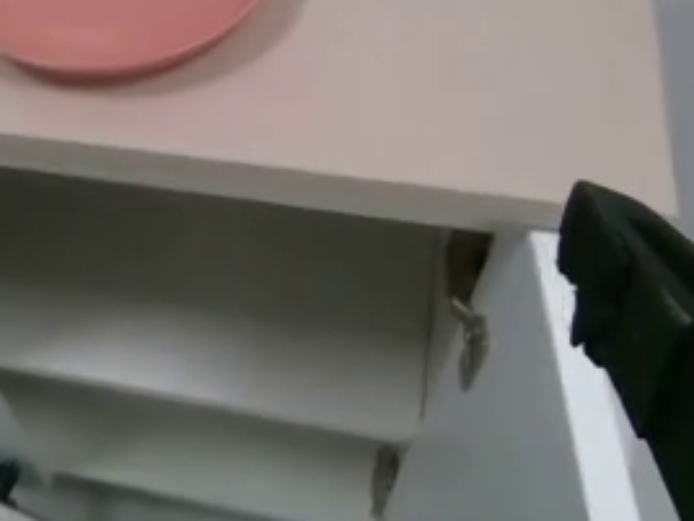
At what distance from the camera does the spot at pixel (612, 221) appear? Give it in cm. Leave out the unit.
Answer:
12.3
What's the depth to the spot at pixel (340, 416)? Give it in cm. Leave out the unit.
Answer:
67.8
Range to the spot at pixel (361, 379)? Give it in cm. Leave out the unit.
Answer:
69.1
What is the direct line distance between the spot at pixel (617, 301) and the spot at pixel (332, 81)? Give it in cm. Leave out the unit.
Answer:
28.2
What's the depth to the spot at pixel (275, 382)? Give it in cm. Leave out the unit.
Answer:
68.6
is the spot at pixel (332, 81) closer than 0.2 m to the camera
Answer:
No
